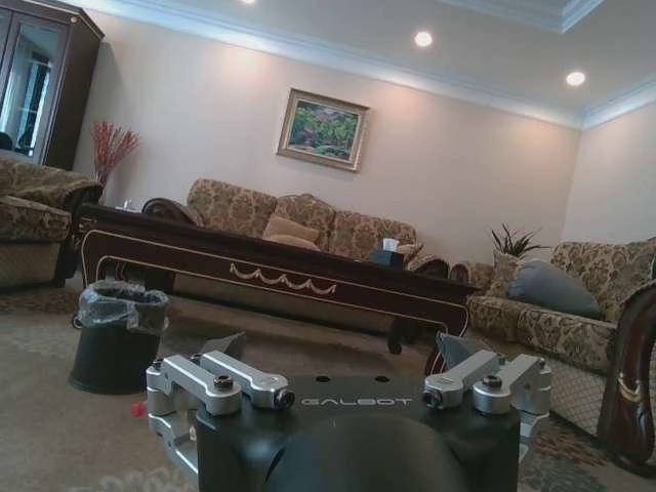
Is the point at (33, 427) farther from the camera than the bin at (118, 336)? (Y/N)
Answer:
N
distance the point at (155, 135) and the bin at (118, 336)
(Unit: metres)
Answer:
3.17 metres
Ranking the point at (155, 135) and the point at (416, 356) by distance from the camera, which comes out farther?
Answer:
the point at (155, 135)
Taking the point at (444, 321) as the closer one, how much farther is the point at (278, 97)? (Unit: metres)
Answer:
2.11 metres
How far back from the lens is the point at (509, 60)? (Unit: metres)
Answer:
3.57 metres
